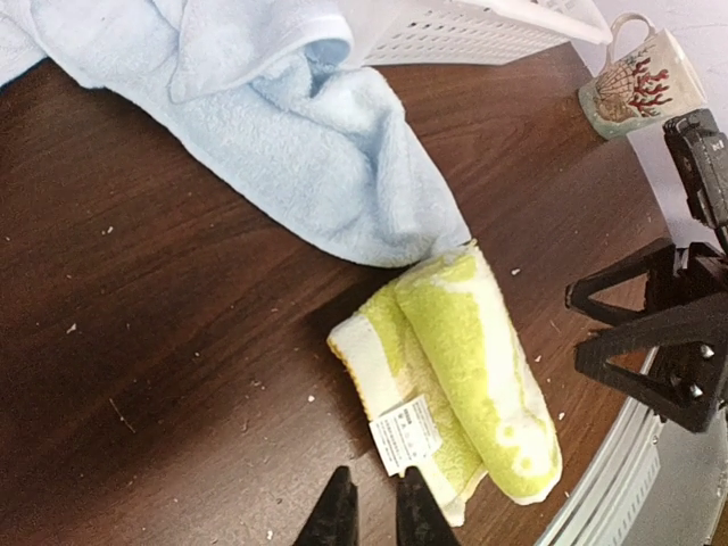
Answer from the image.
Tell me, which is closer to the gripper's fingertips: the white care label or the patterned cup? the white care label
OK, so which way does the towel seen at (433,336) need to be slid to line up with the gripper, left or right in this view? left
If someone dragged the patterned cup to the towel seen at (433,336), would that drag bring the object closer to the camera or farther from it? closer
